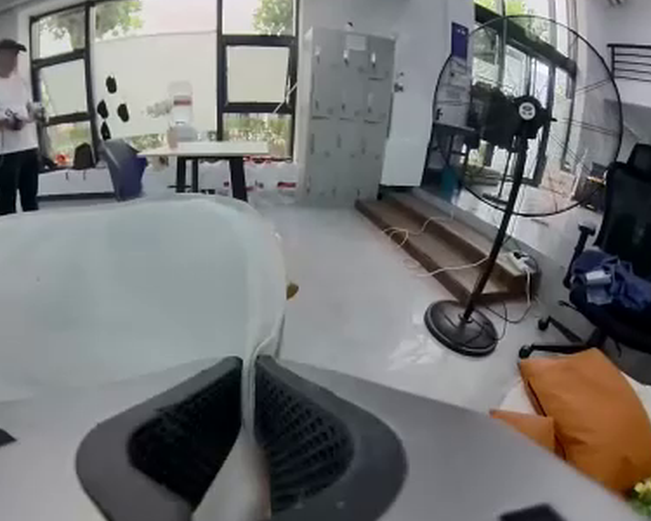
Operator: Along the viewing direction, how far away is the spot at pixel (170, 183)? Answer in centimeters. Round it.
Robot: Approximately 379 centimeters
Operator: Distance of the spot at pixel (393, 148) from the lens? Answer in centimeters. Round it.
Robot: Approximately 418 centimeters
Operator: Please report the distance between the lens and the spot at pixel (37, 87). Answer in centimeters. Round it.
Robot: Approximately 234 centimeters
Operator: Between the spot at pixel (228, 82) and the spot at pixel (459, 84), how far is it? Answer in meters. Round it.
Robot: Approximately 4.55 meters
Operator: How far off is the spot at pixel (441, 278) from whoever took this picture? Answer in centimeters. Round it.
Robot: Approximately 266 centimeters
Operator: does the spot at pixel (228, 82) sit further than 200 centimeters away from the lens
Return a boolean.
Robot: True
